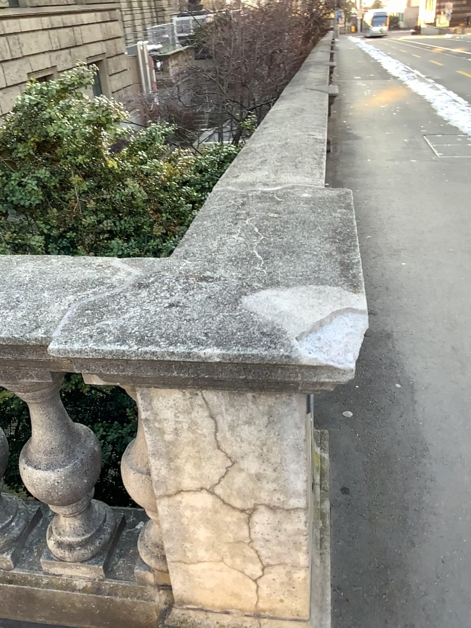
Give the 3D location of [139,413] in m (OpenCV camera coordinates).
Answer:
(-0.20, 0.21, 1.16)

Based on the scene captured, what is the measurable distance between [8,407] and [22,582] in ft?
3.52

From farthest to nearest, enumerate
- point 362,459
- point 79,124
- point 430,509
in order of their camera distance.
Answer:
point 79,124 > point 362,459 > point 430,509

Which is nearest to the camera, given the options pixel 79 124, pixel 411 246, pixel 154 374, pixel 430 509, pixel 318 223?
pixel 154 374

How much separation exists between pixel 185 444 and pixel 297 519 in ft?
1.01

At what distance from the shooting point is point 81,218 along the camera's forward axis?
2710 millimetres

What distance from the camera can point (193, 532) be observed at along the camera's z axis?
129 cm

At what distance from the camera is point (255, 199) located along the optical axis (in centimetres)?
152

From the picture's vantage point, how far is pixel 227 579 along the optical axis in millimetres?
1359

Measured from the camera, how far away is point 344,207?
1.43m

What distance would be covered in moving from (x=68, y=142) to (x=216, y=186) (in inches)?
44.0

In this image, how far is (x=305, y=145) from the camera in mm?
2193

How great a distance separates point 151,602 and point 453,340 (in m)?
2.04

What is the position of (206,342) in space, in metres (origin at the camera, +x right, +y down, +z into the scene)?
(-0.05, 0.05, 0.90)

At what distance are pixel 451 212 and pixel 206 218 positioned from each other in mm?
3845

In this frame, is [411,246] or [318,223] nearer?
[318,223]

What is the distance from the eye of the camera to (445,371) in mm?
2632

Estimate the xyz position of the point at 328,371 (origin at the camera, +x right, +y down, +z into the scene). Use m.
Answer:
(0.15, 0.09, 0.90)

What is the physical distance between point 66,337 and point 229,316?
29cm

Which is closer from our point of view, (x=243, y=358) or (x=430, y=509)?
(x=243, y=358)

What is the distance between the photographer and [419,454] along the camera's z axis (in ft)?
7.02

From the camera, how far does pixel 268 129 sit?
2.61 m

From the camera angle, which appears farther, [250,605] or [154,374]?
[250,605]
